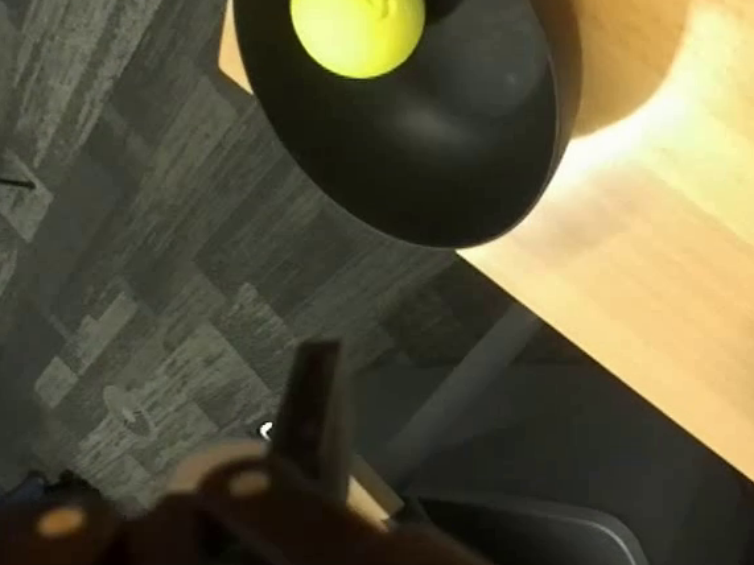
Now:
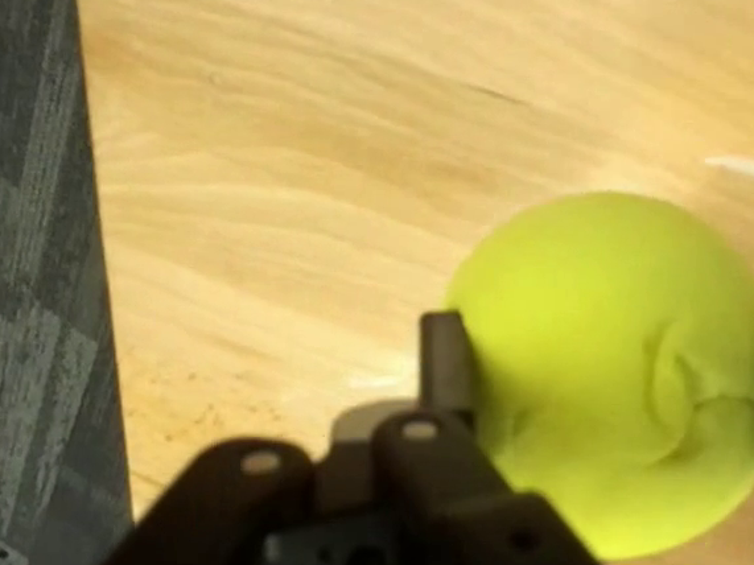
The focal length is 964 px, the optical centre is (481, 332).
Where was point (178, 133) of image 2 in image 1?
out of view
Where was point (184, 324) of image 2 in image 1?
out of view
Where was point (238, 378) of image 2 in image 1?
out of view
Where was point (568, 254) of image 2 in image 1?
out of view
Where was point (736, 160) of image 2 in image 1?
out of view
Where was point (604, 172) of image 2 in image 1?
out of view
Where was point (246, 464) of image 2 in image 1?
on the gripper
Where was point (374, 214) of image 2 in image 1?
out of view
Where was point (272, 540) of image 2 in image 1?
on the gripper
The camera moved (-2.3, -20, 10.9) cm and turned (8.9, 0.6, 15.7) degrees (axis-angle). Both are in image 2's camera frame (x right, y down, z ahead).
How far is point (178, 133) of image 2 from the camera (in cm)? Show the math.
Same point in image 1: out of view, so can't triangulate
Depth by eye: about 25.6 cm
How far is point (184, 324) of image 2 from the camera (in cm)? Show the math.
Same point in image 1: out of view, so can't triangulate
Depth by eye: about 29.9 cm
